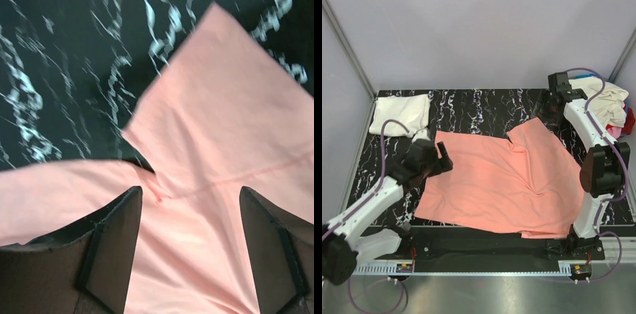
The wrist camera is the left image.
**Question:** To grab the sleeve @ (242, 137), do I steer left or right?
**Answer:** Right, that's it.

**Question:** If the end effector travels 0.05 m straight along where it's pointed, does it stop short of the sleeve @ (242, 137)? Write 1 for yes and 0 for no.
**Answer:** 1

